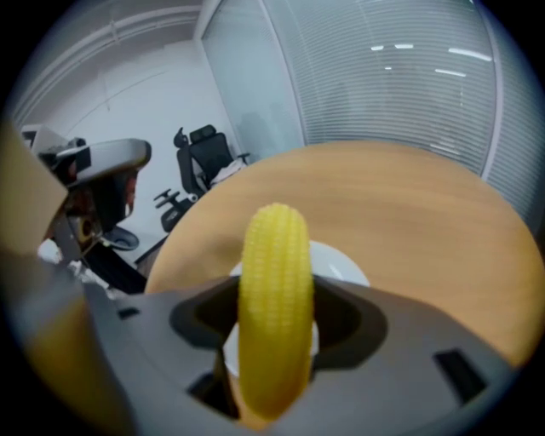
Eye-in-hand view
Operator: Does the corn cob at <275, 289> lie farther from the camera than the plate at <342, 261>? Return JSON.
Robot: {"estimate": false}
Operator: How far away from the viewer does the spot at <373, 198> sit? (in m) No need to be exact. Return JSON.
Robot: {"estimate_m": 0.19}
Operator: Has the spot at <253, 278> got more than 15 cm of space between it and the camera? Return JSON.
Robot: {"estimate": false}
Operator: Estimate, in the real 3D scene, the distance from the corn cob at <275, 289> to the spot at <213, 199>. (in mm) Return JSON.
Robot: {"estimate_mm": 358}
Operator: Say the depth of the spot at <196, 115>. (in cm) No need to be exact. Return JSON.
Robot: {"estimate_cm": 126}
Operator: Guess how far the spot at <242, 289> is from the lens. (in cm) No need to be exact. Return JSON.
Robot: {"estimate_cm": 7}
